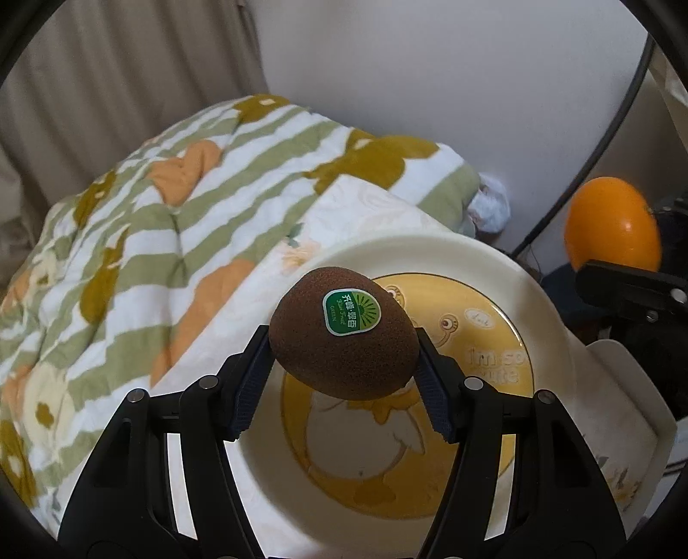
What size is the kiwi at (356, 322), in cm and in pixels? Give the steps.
Actual span: about 4.7 cm
Opposite edges: (313, 388), (380, 286)
Apparent span = sqrt((380 - 313)^2 + (388 - 286)^2) = 122 px
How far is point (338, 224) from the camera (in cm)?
21.4
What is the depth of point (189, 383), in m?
0.155
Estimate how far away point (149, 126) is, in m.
0.788
